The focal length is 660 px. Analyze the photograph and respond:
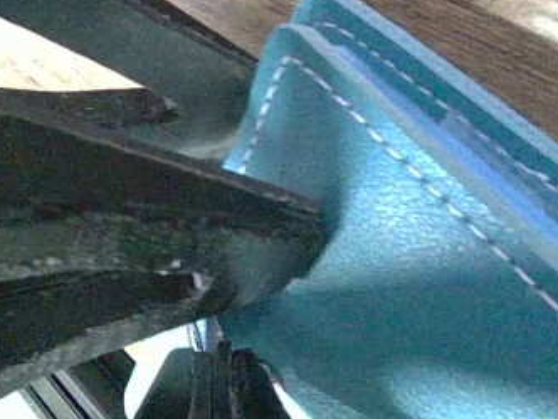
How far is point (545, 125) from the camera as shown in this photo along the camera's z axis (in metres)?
0.079

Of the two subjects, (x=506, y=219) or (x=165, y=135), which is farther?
(x=165, y=135)

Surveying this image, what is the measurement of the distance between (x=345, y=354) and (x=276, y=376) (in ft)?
0.046

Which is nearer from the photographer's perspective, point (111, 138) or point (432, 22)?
point (111, 138)

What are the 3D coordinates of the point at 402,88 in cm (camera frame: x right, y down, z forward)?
(1.5, -1.5, 8.0)

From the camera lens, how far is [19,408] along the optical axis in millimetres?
285

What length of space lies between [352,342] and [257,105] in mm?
33

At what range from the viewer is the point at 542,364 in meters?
0.070

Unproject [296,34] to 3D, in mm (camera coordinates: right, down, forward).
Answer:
(2, -21, 79)

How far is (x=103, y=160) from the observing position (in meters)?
0.059

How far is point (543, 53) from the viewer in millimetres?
75

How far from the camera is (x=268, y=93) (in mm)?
86

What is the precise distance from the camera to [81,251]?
0.059 meters

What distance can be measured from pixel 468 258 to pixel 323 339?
25 mm

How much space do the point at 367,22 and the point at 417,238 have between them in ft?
0.094

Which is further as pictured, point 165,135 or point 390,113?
point 165,135

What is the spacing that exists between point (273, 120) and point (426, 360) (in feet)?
0.113

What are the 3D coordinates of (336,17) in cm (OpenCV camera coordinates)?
(0.8, -2.5, 8.7)

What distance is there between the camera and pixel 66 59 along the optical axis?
0.477 ft

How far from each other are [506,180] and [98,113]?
0.057 m

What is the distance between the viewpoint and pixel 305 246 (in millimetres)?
83
